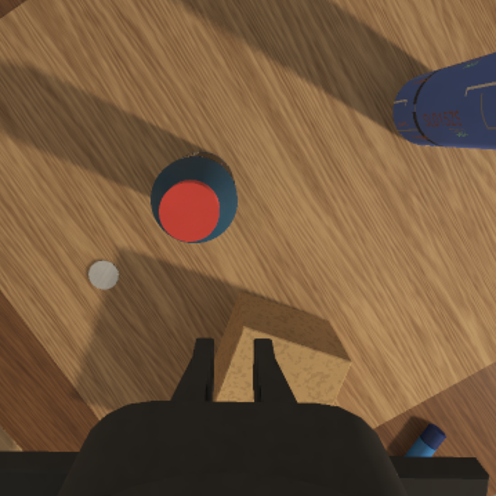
What forward advance puts the fingertips level with the coin (cm)? Digits only.
=> 18.9
What forward advance puts the fingertips level with the bottle (cm)? Digits only.
=> 7.1
What forward advance puts the fingertips level with point [256, 209] (cm)? Digits only.
=> 19.3
What forward advance puts the fingertips level with point [264, 187] (cm)? Digits only.
=> 19.3
What forward advance puts the fingertips level with point [80, 43] (cm)? Digits only.
=> 18.7
Where does point [80, 43] sit laterally compared with the fingertips (cm)? Digits only. Count right as positive.
=> -11.4
